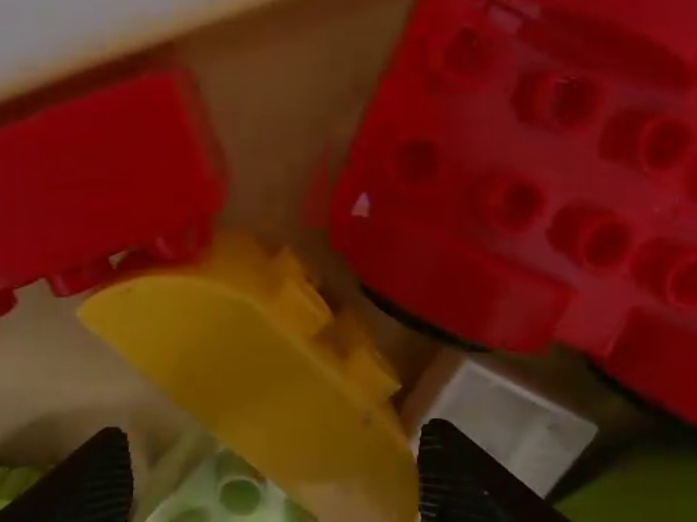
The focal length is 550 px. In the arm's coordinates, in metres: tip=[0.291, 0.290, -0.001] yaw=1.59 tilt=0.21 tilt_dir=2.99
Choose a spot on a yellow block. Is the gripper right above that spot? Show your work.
Yellow block: at (262, 391)
Going straight down, the gripper lands at: (276, 453)
Offset right in the image ≈ -0.003 m
Offset up in the image ≈ 0.019 m
Image right, in the arm's axes = (cos(yaw), sin(yaw)) = (cos(1.59), sin(1.59)) = (-0.019, 1.000)
Image up, in the arm's axes = (-sin(yaw), cos(yaw)) = (-1.000, -0.019)
Move = offset right × image right + offset up × image up = -0.003 × (-0.019, 1.000) + 0.019 × (-1.000, -0.019) = (-0.019, -0.003) m
Goal = tip + move = (0.291, 0.290) + (-0.019, -0.003) = (0.272, 0.287) m
Length of the move = √((-0.019)² + (-0.003)²) = 0.019 m
Lined up (within 0.02 m)? 0.019 < 0.02, so yes
